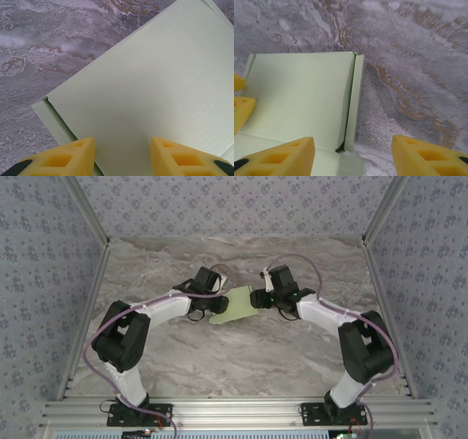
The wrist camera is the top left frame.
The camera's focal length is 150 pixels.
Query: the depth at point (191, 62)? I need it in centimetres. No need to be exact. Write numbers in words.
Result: Eleven centimetres.
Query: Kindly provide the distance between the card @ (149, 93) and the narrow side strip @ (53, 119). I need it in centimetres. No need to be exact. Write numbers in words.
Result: Seven centimetres.
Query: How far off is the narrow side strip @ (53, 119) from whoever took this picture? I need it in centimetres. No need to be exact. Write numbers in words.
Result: Ten centimetres.
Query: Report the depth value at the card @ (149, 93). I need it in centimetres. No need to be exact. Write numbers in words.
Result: Ten centimetres.
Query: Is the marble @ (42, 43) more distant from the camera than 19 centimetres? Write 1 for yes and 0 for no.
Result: 0
